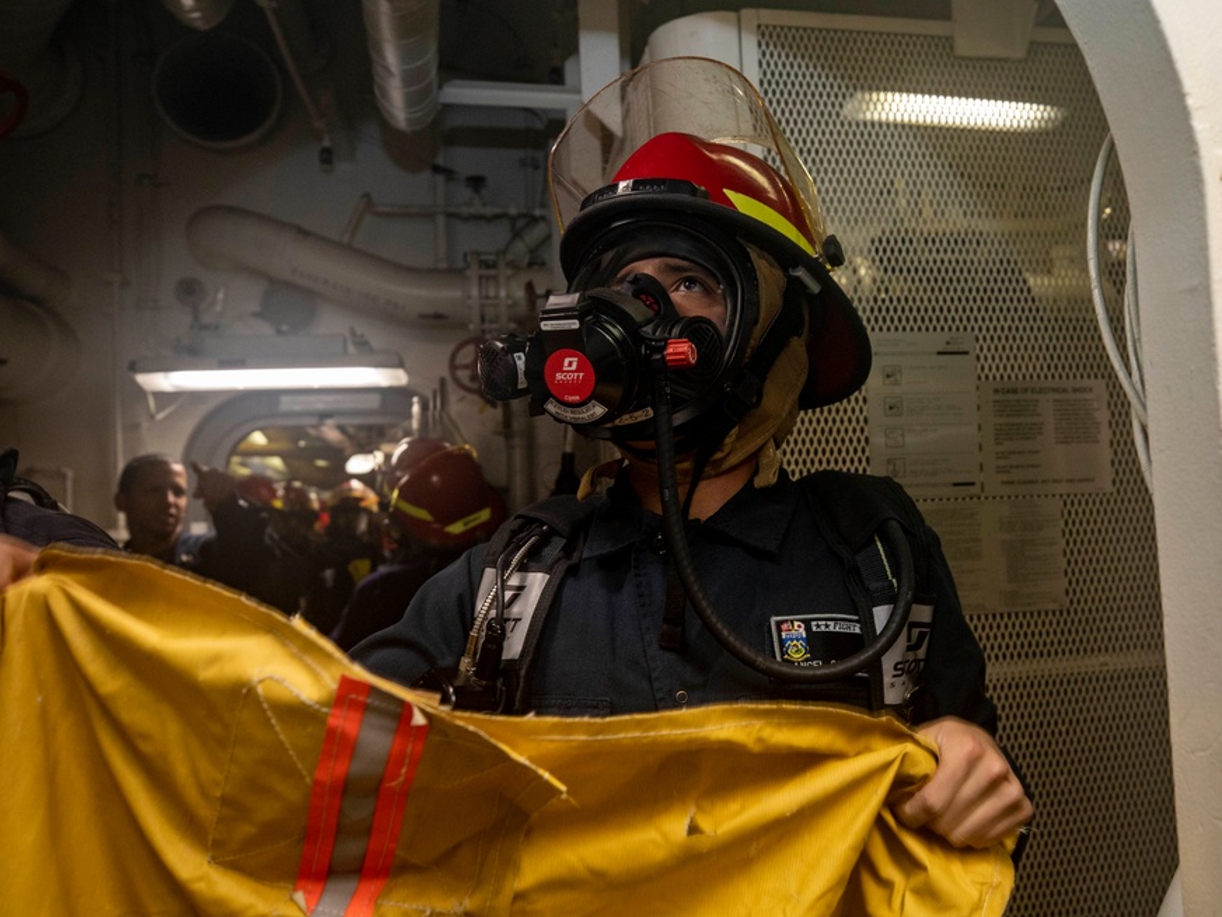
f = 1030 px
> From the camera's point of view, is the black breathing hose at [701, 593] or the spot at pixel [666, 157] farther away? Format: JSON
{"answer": "spot at pixel [666, 157]"}
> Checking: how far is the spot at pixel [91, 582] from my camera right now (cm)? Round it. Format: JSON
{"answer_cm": 67}
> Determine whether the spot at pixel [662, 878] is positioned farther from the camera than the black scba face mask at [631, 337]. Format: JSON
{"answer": false}
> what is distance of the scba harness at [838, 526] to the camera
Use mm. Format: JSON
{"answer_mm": 936}
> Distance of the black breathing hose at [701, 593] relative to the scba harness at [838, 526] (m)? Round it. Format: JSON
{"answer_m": 0.19}
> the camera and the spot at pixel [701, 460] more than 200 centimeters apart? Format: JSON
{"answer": false}
